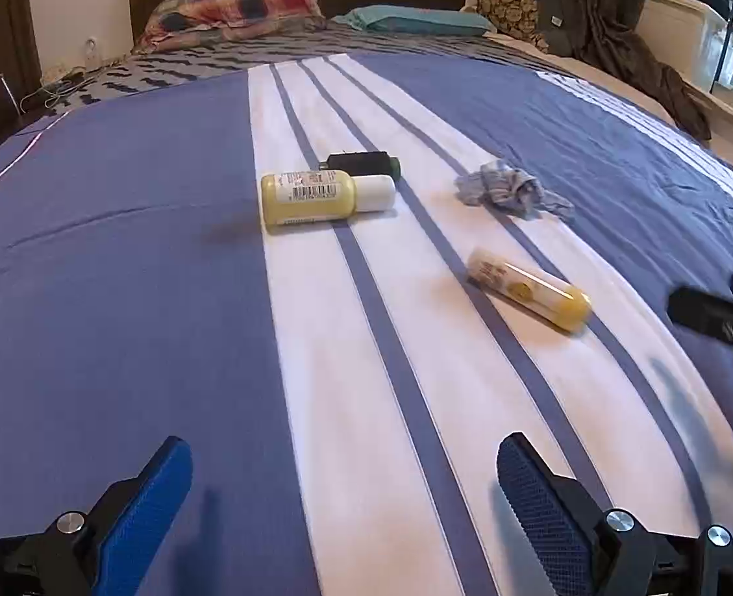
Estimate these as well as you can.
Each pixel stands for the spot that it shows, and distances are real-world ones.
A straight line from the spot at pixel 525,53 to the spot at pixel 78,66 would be 189.0 centimeters long.
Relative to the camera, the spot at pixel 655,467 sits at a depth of 12.2 centimeters.
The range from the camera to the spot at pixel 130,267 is 21.2 centimeters.
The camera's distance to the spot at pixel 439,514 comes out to 11.7 centimeters.
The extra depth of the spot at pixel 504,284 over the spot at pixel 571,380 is 3.7 centimeters.
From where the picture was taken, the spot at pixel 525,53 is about 112.9 centimeters away.
